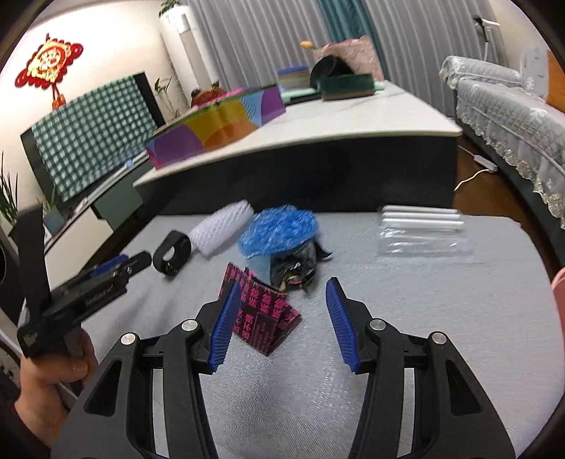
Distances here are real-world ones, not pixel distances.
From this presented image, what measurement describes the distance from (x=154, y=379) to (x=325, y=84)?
605 mm

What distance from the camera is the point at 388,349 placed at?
5.8 centimetres

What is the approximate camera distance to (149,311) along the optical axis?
22.5 cm

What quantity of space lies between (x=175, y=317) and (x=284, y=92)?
69.8cm

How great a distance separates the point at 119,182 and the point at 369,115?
1.341m

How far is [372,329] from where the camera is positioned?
70 millimetres

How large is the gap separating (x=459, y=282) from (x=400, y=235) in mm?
81

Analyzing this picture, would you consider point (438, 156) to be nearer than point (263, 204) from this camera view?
Yes

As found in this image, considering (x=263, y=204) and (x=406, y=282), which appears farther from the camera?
(x=263, y=204)

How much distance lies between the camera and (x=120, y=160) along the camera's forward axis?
3.647 ft

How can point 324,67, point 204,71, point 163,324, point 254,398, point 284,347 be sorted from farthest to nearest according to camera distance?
point 204,71 > point 324,67 > point 163,324 > point 284,347 > point 254,398

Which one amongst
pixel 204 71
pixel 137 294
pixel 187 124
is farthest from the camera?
pixel 204 71

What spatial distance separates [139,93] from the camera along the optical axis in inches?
44.11

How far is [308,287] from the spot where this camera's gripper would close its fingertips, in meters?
0.069

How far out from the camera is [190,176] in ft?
1.036

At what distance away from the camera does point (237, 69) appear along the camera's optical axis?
1.717m

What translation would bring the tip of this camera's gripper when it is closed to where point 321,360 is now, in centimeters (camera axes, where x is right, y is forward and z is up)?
(2.7, 0.8, -5.8)

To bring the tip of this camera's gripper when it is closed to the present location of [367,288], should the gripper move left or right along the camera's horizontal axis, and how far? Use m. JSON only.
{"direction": "right", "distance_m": 0.071}

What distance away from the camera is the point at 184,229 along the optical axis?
352 millimetres

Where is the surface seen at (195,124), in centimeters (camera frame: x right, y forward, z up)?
(-13.6, 28.9, 16.7)

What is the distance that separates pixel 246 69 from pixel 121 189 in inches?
64.43

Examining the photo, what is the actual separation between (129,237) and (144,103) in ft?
3.296

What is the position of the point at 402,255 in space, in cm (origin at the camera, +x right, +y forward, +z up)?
(11.3, 18.2, -2.3)

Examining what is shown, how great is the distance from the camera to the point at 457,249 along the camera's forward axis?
0.527 ft

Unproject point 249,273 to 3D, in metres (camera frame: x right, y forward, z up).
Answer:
(-0.028, 0.179, -0.035)

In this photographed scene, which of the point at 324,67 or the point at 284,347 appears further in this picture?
the point at 324,67

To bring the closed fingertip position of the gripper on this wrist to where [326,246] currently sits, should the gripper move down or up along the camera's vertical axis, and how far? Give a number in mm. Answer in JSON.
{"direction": "up", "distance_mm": 21}
